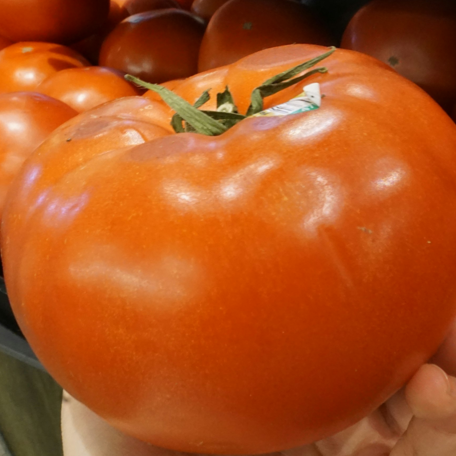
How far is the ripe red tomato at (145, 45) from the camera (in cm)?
37.3
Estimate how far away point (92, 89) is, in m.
0.345
